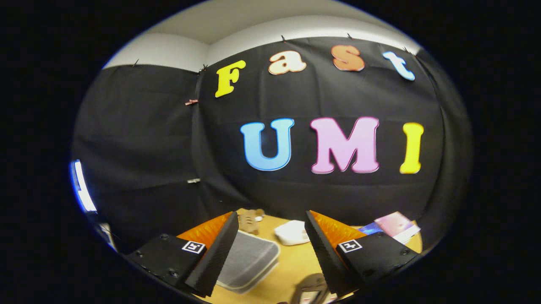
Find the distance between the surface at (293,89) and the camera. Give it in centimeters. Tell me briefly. About 69.8 cm.
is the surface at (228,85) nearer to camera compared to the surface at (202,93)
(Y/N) Y.
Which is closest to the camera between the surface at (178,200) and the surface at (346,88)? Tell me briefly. That would be the surface at (346,88).
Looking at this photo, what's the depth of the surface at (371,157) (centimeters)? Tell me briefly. I'd estimate 57.9 cm.
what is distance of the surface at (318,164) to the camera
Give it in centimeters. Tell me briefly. Roughly 70.4 cm.
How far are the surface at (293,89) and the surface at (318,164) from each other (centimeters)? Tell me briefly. About 49.8 cm.
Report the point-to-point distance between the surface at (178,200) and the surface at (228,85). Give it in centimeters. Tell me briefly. roughly 110.6 cm
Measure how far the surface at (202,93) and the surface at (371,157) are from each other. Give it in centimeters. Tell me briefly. ~142.4 cm
